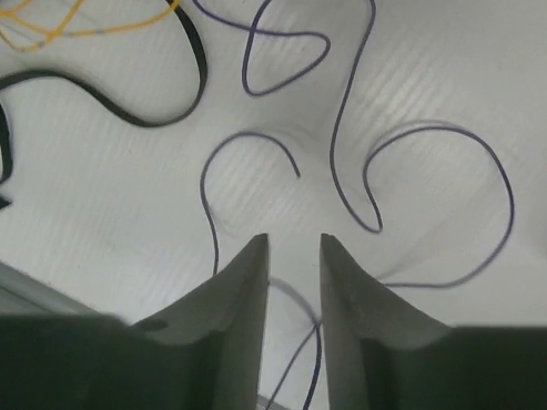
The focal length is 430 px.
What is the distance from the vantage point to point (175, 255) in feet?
0.81

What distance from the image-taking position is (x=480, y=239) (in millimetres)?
224

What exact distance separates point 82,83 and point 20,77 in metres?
0.03

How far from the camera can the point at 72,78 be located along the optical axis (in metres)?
0.21

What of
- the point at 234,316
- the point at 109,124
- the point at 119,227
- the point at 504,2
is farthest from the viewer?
the point at 119,227

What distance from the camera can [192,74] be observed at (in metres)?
0.21

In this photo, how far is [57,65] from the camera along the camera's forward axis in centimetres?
21.0

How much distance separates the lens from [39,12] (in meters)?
0.20

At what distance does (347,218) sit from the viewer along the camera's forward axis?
22.7cm

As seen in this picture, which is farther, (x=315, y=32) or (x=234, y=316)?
(x=315, y=32)

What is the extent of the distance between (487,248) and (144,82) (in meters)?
0.20

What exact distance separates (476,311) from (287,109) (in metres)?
0.16

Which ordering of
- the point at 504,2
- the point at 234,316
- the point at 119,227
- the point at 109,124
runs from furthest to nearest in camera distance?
1. the point at 119,227
2. the point at 109,124
3. the point at 504,2
4. the point at 234,316

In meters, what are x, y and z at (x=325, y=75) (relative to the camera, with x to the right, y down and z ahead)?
(0.025, -0.061, 0.200)

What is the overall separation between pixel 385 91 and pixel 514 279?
5.08 inches

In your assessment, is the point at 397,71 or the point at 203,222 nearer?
the point at 397,71

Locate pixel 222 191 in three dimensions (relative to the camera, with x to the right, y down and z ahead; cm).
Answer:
(-2.6, -0.8, 22.7)

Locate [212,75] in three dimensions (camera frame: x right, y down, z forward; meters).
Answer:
(-0.029, -0.062, 0.205)

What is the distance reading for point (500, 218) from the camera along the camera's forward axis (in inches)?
8.59

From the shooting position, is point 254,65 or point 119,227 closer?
point 254,65

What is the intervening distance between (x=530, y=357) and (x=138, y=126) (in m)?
0.21

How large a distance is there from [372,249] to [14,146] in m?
0.20

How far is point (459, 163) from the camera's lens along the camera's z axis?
210mm
